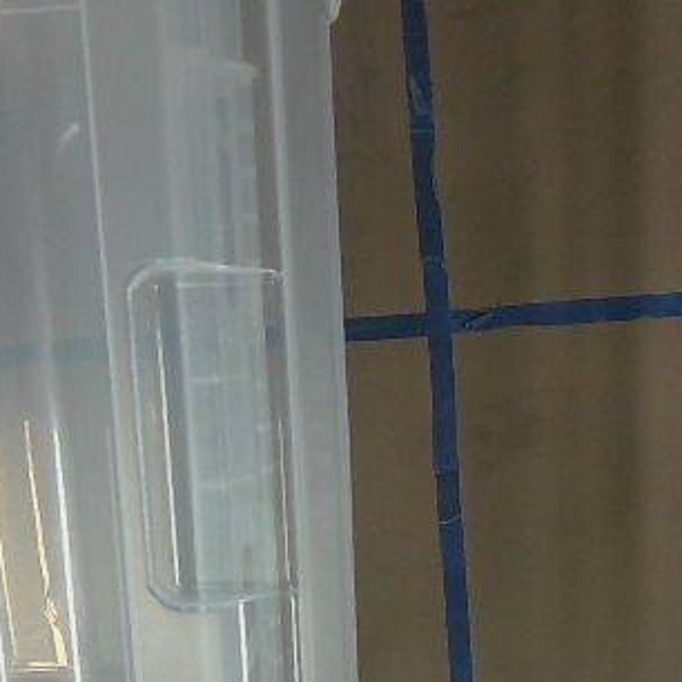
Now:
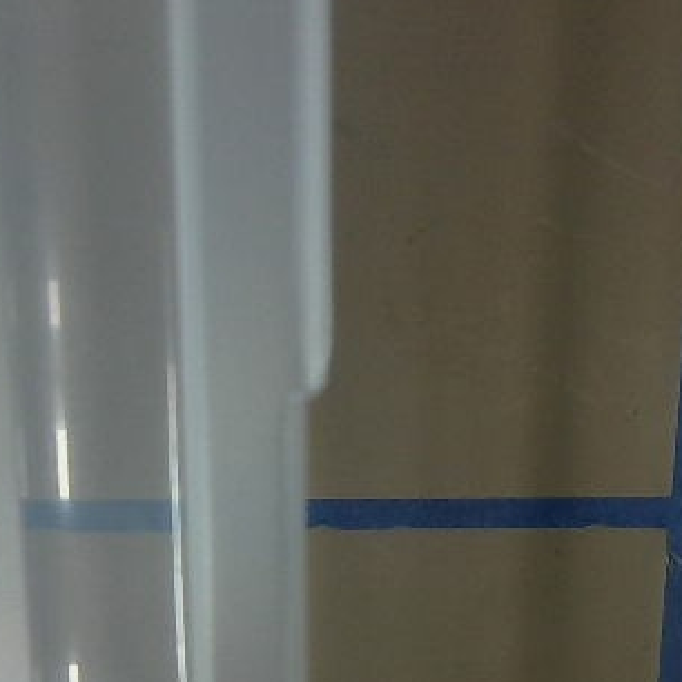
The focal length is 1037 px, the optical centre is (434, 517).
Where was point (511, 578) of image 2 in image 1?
out of view
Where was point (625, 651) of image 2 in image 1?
out of view
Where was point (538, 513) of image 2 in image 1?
out of view
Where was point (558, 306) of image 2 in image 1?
out of view
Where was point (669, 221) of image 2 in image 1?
out of view
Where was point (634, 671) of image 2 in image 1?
out of view
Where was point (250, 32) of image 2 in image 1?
out of view
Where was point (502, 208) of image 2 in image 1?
out of view
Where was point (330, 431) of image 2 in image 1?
out of view
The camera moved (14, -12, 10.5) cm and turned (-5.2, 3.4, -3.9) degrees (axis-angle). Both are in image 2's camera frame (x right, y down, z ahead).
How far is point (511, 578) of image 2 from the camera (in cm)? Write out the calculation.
In image 1: out of view, so can't triangulate
Depth by eye ≈ 33.2 cm
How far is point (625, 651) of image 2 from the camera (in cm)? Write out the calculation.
In image 1: out of view, so can't triangulate
Depth by eye ≈ 34.1 cm
